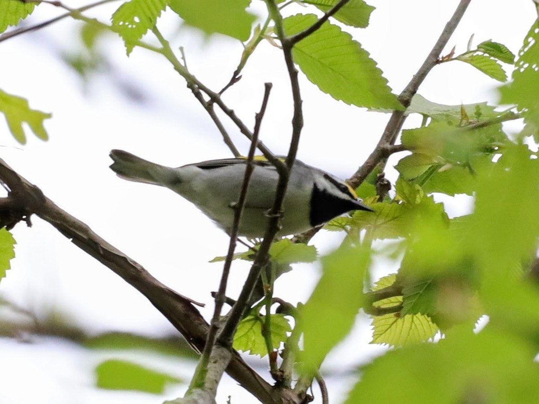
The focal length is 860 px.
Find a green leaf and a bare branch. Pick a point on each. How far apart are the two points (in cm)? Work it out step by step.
Green leaf: at (333, 303), depth ≈ 31.0 cm
Bare branch: at (209, 350), depth ≈ 46.9 cm
Difference across the image ≈ 7.1 cm
Depth difference = 46.9 - 31.0 = 15.9 cm
Straight-line distance = √(difference across the image² + depth difference²) = √(7.1² + 15.9²) = 17.4 cm
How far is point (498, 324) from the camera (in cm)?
30.6
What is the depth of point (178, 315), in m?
0.536
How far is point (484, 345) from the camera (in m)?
0.301
